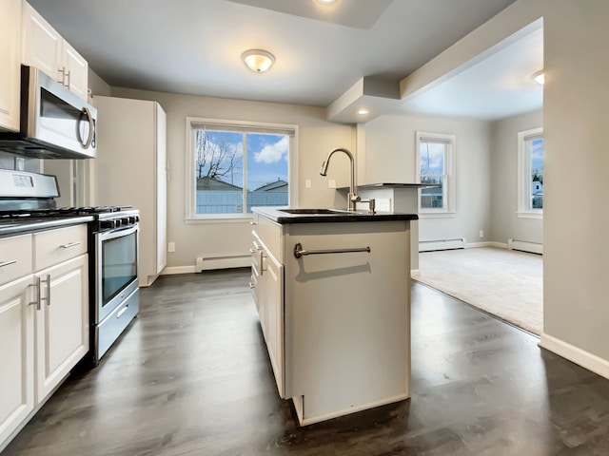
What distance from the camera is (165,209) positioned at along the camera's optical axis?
3.82 m

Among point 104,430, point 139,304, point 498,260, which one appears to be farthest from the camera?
point 498,260

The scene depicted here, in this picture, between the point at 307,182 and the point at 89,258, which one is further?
the point at 307,182

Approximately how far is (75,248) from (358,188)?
3.36 m

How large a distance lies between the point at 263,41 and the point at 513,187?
17.8ft

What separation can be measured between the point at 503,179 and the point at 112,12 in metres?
6.58

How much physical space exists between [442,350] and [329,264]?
3.82 feet

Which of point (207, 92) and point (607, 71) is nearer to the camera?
point (607, 71)

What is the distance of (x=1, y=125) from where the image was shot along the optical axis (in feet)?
4.67

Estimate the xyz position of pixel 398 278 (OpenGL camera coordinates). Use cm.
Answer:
(45, -24, -140)

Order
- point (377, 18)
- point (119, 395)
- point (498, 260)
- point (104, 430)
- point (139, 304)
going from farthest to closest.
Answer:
point (498, 260) → point (139, 304) → point (377, 18) → point (119, 395) → point (104, 430)

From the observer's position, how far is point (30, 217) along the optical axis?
58.2 inches

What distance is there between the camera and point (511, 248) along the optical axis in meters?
5.71

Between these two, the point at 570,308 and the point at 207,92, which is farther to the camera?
the point at 207,92

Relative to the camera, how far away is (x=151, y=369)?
1.68 metres

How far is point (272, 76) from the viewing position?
3.45m

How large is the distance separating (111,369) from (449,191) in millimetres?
5994

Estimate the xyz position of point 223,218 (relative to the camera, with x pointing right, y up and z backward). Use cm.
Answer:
(-119, 15, -426)

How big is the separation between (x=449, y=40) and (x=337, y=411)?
3162 millimetres

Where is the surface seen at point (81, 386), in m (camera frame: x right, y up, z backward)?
(-1.16, -0.82, -1.51)

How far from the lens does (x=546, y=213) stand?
1.91 m

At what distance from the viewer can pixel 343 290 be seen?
1321 mm

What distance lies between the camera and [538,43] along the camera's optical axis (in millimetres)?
2867
